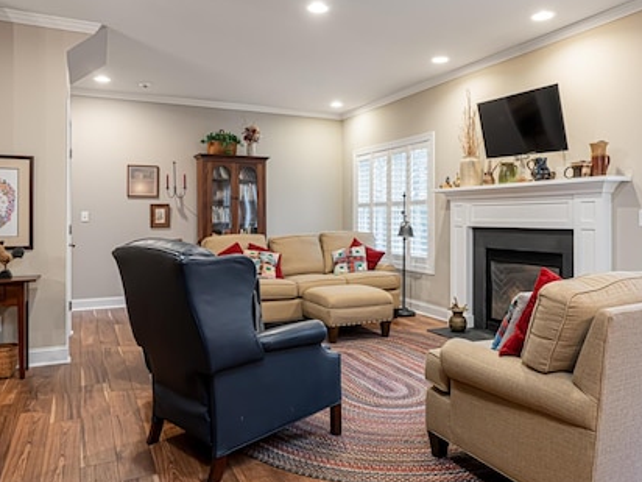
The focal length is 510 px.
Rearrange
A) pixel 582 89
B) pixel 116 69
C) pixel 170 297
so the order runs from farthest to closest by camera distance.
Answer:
pixel 116 69
pixel 582 89
pixel 170 297

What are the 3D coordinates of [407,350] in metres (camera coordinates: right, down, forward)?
(0.76, 0.96, 4.43)

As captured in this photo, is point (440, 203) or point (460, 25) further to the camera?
point (440, 203)

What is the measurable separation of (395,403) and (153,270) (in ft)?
5.69

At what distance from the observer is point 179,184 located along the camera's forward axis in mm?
6987

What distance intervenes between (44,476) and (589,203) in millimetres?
3899

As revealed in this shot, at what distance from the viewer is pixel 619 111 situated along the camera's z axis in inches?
148

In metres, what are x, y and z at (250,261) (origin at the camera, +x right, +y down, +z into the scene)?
(-0.31, 0.09, 2.28)

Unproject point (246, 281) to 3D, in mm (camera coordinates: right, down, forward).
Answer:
(-320, 179, 2283)

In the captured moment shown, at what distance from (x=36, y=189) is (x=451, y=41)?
145 inches

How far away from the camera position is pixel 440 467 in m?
2.32

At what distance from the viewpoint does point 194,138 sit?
7072mm

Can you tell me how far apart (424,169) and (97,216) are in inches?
161

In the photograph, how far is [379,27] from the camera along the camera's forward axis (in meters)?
4.26

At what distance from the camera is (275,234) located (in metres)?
7.59

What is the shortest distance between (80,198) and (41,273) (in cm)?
255

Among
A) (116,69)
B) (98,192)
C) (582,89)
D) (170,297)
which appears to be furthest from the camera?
(98,192)

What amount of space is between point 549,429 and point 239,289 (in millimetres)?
1348

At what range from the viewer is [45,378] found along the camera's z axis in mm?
3921

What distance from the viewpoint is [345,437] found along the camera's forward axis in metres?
2.68

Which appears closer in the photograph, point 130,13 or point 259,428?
point 259,428

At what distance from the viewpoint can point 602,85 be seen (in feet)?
12.7
